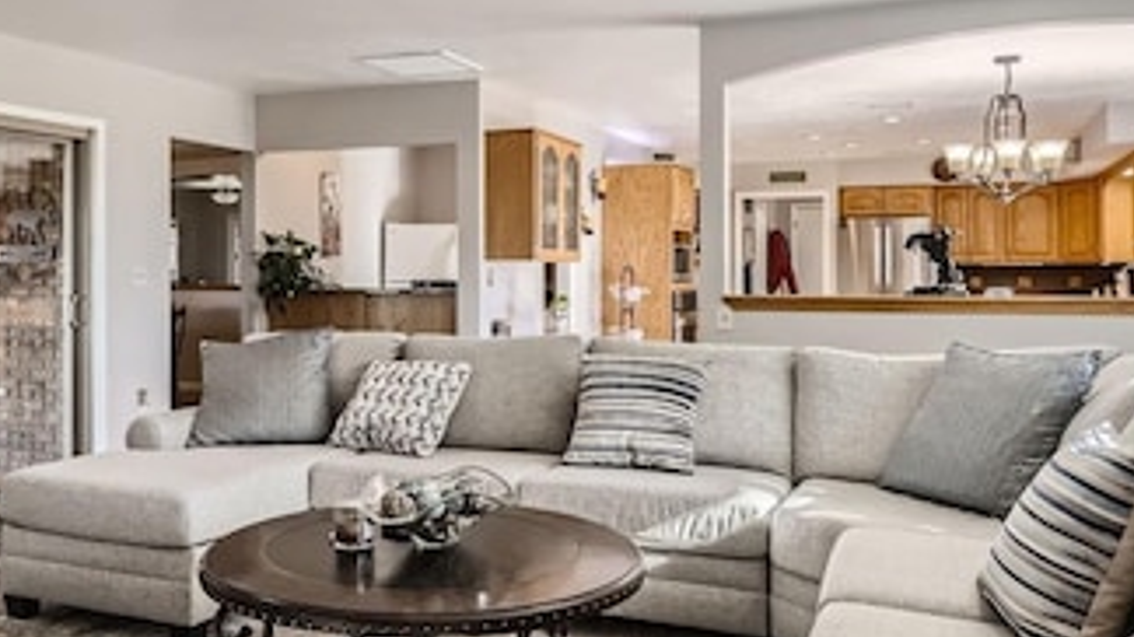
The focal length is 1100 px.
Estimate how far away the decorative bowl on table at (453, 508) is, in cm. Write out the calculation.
Opposite edges: (378, 522), (513, 495)
Actual size ≈ 35.2 cm
Size in the image = √((513 - 378)² + (522 - 495)²) = 138 px
Distance = focal length · actual size / size in the image = 1100 · 35.2 / 138 = 280.6 cm
